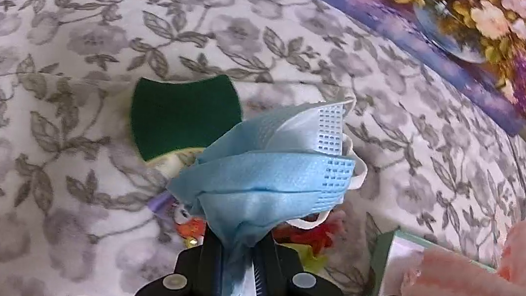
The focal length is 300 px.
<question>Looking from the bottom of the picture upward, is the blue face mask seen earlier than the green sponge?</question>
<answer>yes</answer>
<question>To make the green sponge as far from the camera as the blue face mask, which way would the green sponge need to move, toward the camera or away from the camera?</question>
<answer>toward the camera</answer>
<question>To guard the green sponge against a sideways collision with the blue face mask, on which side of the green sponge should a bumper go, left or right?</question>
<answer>right</answer>
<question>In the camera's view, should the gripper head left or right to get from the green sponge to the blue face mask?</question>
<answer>right</answer>
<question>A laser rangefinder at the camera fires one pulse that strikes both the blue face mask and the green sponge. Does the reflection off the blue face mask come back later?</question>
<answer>no</answer>
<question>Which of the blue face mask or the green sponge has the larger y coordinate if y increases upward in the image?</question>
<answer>the green sponge</answer>
